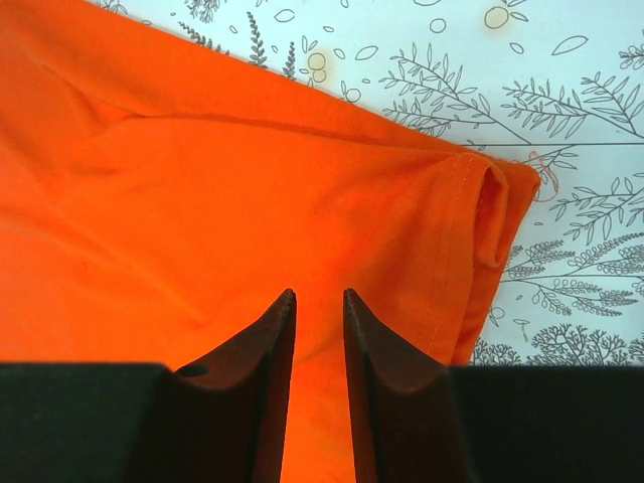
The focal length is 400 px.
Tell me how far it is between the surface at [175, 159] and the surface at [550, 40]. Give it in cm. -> 18.5 cm.
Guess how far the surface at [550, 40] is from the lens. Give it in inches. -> 5.9 in.
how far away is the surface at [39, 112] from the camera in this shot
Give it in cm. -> 25.1 cm.
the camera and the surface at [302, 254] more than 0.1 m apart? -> Yes.
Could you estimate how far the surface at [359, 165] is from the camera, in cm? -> 18.2 cm.
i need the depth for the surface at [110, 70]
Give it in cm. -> 22.4 cm.
